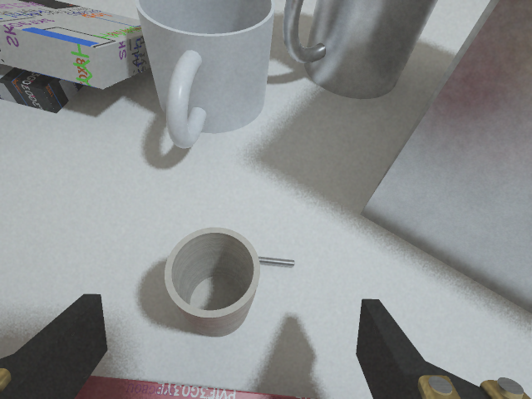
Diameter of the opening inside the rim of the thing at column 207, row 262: 2.8 cm
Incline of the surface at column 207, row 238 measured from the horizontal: 88°
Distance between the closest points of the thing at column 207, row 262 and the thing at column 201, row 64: 5.7 cm
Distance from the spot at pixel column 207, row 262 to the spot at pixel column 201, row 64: 10.2 cm
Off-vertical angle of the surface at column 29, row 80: 90°
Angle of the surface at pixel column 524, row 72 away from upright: 0°
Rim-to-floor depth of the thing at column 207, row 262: 4.1 cm
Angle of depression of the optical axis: 56°
